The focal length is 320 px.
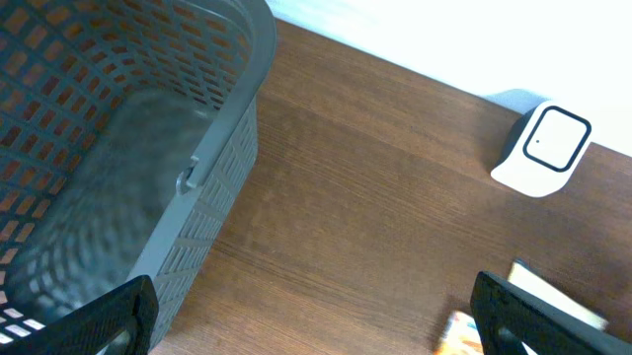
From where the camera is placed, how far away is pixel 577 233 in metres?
0.52

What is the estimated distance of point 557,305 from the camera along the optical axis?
484 millimetres

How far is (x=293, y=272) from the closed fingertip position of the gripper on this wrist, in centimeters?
40.6

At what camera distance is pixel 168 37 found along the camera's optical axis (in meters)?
0.38

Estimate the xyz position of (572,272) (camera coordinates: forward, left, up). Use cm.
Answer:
(50.0, -40.4, -14.8)

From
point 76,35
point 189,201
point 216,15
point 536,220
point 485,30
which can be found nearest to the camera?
point 189,201

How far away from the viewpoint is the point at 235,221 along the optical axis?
1.646 ft

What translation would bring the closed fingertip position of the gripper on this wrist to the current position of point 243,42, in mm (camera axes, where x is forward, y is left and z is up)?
(225, 72, 170)

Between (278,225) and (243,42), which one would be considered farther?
(278,225)

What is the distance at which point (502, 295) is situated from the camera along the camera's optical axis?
0.259 feet

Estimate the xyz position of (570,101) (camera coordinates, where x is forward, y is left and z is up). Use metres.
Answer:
(0.506, -0.405, 0.125)

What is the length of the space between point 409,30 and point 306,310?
46.5 centimetres

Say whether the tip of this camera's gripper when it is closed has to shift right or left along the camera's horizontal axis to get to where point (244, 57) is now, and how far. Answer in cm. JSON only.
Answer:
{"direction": "left", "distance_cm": 7.7}

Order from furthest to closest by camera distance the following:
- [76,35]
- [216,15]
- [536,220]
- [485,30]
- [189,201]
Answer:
1. [536,220]
2. [485,30]
3. [76,35]
4. [216,15]
5. [189,201]

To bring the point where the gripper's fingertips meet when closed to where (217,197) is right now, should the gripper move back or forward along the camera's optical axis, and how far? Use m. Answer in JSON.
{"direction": "forward", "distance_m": 0.255}

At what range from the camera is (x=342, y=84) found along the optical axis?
1.875ft

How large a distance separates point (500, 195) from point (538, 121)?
0.13m

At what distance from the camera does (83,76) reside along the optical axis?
16.68 inches

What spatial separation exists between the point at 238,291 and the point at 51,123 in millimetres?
335

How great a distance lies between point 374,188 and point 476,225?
0.569 feet

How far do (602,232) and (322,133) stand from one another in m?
0.49

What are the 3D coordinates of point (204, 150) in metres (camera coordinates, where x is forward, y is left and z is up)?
(0.237, 0.082, 0.021)

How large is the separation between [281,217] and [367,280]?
163mm

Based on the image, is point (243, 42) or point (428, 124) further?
point (428, 124)

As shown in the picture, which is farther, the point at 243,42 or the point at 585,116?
the point at 585,116

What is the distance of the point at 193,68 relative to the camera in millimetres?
421

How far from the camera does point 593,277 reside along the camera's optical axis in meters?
0.50
